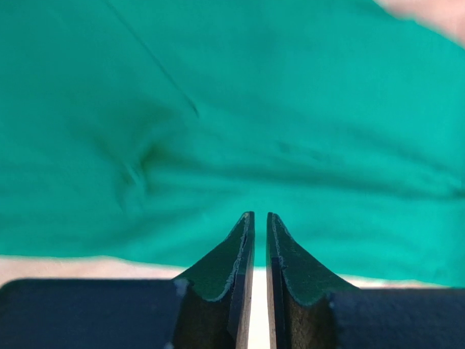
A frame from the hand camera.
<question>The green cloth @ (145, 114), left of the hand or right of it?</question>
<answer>Left.</answer>
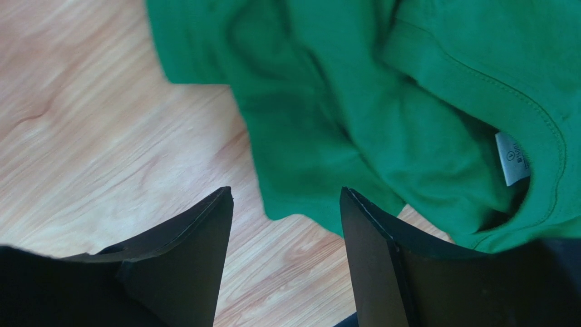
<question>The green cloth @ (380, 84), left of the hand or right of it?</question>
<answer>Right.</answer>
